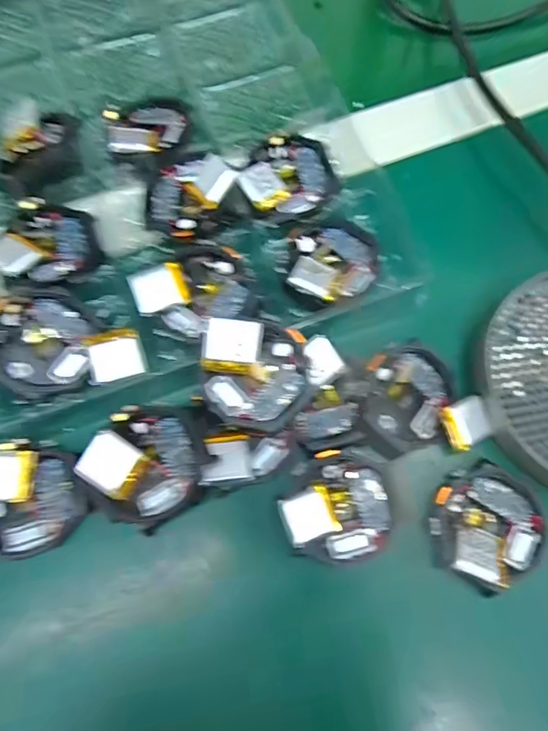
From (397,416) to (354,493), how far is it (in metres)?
0.042

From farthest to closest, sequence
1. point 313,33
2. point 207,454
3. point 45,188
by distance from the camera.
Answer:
point 313,33 > point 45,188 > point 207,454

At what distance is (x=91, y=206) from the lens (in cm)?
25.5

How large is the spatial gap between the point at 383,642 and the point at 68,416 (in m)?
0.234

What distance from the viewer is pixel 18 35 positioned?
0.302m

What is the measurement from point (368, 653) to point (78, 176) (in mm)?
326

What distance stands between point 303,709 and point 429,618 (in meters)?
0.095

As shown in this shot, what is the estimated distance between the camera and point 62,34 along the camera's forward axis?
0.302 metres

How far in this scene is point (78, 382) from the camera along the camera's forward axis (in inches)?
8.87

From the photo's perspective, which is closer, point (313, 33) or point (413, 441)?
point (413, 441)

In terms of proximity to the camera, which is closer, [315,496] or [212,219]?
[315,496]

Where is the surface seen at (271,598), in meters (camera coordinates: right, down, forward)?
(-0.002, 0.144, 0.294)

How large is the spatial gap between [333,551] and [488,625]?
156 mm

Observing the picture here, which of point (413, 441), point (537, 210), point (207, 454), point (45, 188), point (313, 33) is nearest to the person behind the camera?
point (207, 454)

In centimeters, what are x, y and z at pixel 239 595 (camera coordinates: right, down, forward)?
(-2.1, 13.8, 28.5)

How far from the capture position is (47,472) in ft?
0.694

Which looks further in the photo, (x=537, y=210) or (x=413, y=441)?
(x=537, y=210)

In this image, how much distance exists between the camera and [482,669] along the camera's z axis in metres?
0.286

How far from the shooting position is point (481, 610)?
0.298 metres

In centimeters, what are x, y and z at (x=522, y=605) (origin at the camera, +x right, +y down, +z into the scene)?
(15.2, 14.7, 29.1)

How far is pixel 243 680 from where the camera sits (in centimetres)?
26.6

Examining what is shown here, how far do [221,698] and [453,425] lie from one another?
0.626 feet

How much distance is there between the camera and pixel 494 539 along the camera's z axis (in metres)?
0.214
